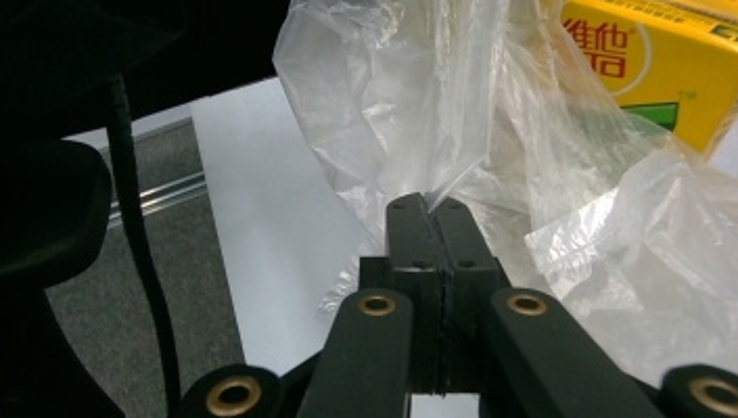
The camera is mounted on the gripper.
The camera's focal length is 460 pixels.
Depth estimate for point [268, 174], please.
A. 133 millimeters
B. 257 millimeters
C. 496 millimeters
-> B.
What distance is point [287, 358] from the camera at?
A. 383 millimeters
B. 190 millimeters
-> B.
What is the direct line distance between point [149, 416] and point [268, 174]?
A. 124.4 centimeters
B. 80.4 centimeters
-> B.
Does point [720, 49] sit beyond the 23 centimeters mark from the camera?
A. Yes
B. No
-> B.
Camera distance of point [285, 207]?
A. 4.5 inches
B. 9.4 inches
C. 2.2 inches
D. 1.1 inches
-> B.
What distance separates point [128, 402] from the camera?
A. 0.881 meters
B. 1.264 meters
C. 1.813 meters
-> A.
